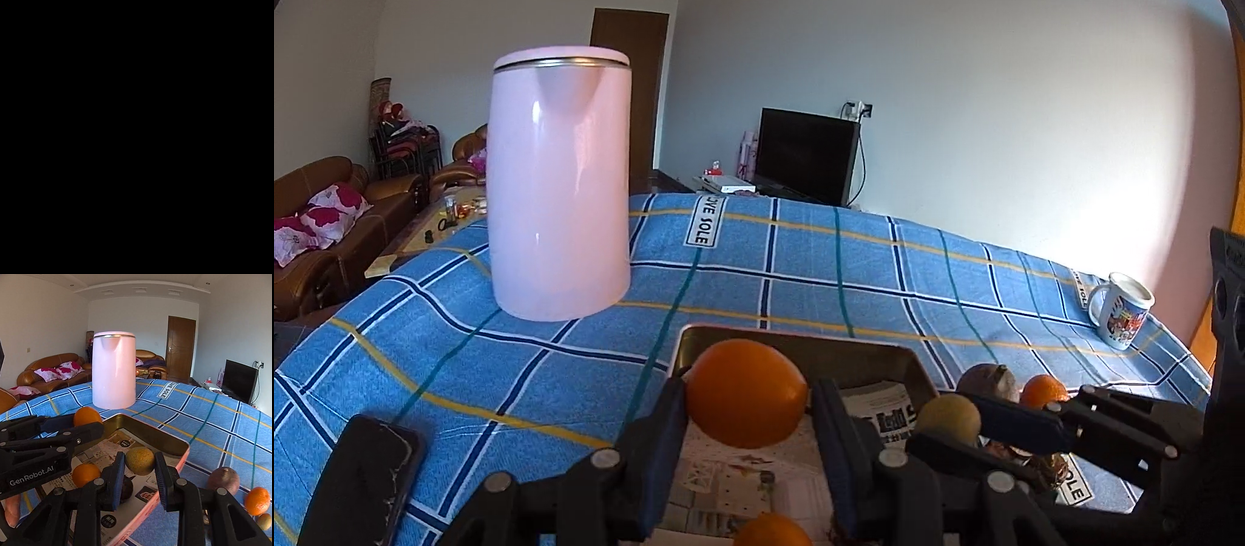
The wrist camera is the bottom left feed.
- What's the depth of the brown fruit at (223, 480) in this frame?
- 0.4 feet
- The tray orange at (86, 474) is how far from the camera?
- 0.5 feet
- From this vantage point, how far off is the dark fruit at (126, 486)?
- 0.5 feet
